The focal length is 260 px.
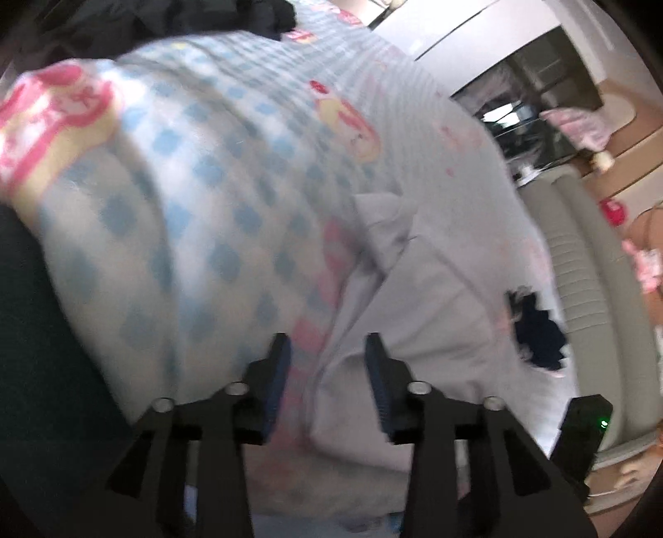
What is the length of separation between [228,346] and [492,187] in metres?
0.949

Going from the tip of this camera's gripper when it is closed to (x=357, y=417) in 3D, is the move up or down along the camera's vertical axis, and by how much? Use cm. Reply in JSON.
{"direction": "down", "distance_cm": 5.2}

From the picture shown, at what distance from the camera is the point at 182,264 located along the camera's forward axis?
0.324 feet

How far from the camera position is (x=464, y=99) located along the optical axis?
4.811 feet

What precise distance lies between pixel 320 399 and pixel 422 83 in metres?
1.068

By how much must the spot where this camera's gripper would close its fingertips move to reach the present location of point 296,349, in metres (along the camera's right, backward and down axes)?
(-0.016, -0.003, 0.005)

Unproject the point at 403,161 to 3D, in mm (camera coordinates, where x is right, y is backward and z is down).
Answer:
(113, -335, -165)

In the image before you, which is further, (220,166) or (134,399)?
(220,166)

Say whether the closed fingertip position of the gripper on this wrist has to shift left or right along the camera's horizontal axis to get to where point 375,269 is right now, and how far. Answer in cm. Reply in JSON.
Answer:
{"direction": "right", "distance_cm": 3.5}

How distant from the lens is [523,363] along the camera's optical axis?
386 millimetres

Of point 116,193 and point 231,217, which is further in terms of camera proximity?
point 231,217

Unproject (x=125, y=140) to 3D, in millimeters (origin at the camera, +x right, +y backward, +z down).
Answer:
(-104, -89, -70)

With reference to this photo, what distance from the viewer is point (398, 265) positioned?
0.176 meters

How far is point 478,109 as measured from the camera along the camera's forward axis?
4.873 ft

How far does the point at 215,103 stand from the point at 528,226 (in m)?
1.047

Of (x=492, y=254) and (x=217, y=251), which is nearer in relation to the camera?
(x=217, y=251)

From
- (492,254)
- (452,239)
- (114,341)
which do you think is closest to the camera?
(114,341)

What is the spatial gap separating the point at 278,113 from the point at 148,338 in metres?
0.197

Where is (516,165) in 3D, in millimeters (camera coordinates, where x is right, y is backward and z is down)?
(1199, -1173, -689)

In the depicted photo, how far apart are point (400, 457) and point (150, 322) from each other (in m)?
0.176

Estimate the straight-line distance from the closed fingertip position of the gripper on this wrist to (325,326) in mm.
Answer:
21

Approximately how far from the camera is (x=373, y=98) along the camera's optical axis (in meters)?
0.399

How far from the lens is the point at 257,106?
17.8 centimetres

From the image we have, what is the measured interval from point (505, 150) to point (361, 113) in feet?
7.027

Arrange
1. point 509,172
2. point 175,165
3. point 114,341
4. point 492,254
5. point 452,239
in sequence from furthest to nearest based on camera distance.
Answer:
point 509,172, point 492,254, point 452,239, point 175,165, point 114,341

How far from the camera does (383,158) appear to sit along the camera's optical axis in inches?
11.63

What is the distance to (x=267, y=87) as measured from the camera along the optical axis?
21.0 cm
